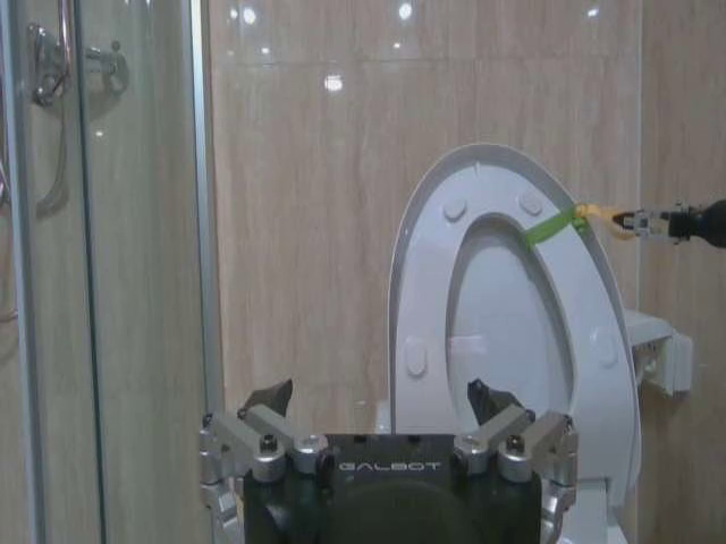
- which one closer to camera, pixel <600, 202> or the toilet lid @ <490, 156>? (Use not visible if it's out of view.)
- The toilet lid @ <490, 156>.
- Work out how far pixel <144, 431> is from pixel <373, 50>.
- 826 millimeters.
